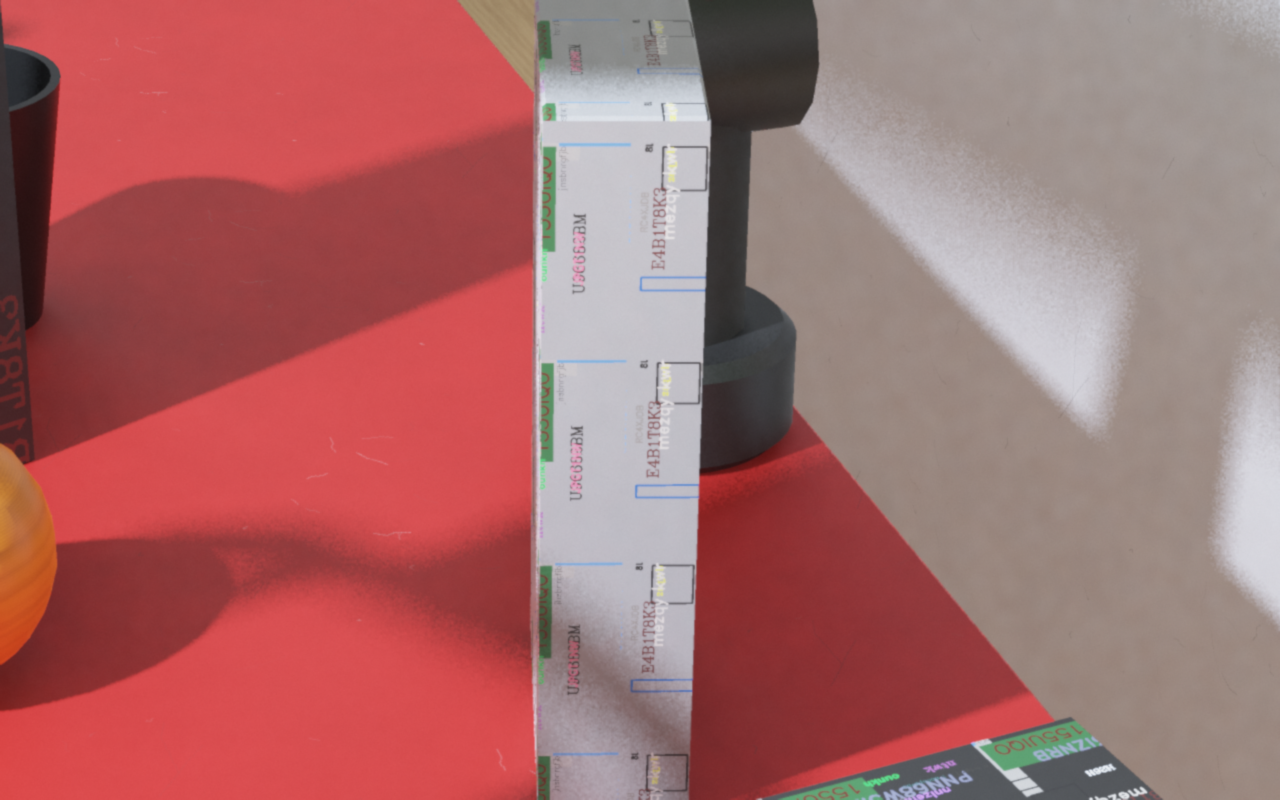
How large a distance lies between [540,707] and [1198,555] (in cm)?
80.2

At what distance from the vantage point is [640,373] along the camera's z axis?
0.713m

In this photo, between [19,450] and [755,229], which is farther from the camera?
[755,229]

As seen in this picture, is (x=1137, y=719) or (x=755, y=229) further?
(x=755, y=229)

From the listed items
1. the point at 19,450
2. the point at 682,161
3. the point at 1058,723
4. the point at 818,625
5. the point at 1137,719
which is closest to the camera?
the point at 682,161

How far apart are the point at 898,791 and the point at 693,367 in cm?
10.5

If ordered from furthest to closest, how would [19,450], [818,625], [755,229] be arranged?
[755,229]
[19,450]
[818,625]

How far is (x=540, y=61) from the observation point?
0.716m

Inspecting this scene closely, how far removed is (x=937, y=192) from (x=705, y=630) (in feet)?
3.043

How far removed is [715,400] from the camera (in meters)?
0.910

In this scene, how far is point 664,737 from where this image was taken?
75.7 centimetres

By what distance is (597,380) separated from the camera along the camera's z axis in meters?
0.714

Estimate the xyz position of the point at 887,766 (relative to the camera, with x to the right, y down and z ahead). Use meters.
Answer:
(0.056, 0.083, 0.718)

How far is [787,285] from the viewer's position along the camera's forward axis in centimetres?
199.0

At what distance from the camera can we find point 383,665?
0.826 m

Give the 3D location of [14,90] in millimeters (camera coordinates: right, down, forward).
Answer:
(-198, -98, 1003)

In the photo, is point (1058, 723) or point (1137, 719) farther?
point (1137, 719)

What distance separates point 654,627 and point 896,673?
0.350 feet

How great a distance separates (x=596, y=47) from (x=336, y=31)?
539 mm

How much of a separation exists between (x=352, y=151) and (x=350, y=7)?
0.497 ft

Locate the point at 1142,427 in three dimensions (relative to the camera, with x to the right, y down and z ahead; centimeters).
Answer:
(24.4, 1.3, 154.0)

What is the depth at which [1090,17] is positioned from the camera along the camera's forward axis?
153.7 centimetres

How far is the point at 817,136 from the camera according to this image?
1.907 metres
